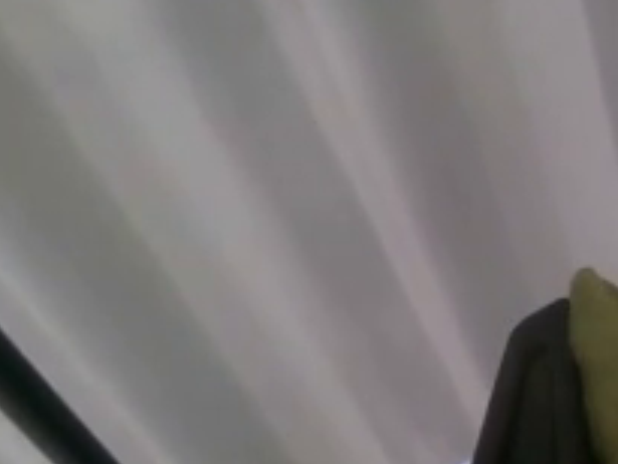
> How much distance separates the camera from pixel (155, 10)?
0.963 m, roughly.
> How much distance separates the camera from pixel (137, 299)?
1.183 m, roughly.
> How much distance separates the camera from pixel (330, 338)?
1.211 m, roughly.
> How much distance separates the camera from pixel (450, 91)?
1.021 m, roughly.
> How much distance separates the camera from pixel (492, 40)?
0.991 m, roughly.
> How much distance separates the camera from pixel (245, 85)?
1.010 m, roughly.
